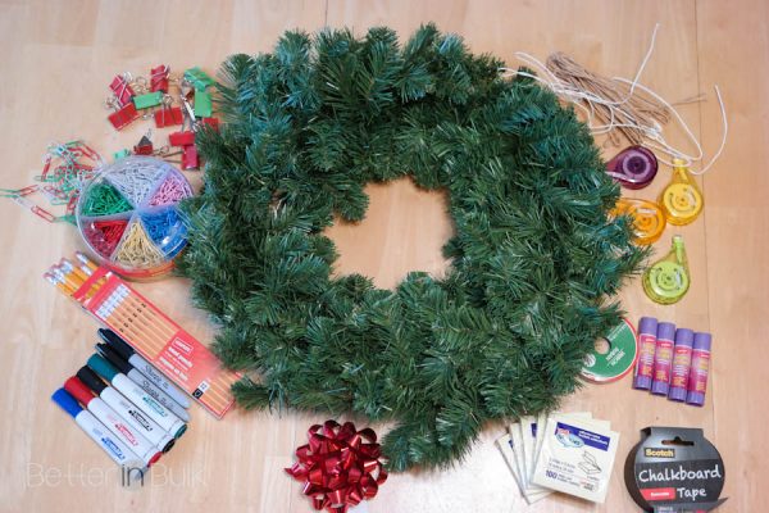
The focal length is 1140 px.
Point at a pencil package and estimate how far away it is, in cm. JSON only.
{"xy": [148, 332], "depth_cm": 111.7}
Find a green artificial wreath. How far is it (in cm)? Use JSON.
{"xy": [423, 321], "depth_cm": 104.8}
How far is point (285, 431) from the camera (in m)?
1.12
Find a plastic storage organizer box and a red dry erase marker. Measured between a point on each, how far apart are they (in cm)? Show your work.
Plastic storage organizer box: at (135, 216), depth ≈ 110.3 cm
Red dry erase marker: at (113, 422), depth ≈ 110.5 cm
Offset across the image ≈ 20.2 cm
Depth offset = 110.5 − 110.3 = 0.2 cm
Total distance = √(offset across the image² + depth offset²) = √(20.2² + 0.2²) = 20.2 cm
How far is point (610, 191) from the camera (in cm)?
105.8
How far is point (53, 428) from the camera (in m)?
1.12
